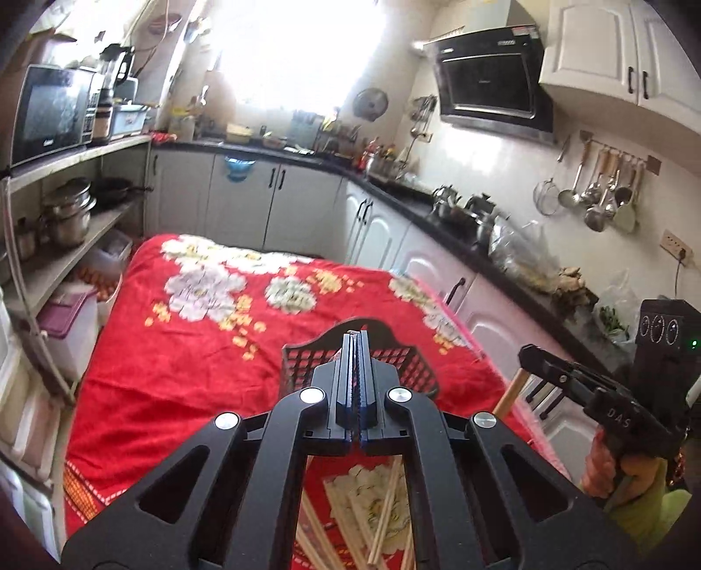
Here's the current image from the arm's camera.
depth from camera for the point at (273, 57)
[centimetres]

151.7

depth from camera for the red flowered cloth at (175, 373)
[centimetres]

30.0

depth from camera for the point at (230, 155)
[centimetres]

133.1

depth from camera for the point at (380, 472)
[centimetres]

27.4

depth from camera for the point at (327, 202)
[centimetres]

169.7

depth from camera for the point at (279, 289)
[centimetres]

53.8

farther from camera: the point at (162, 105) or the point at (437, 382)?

point at (162, 105)

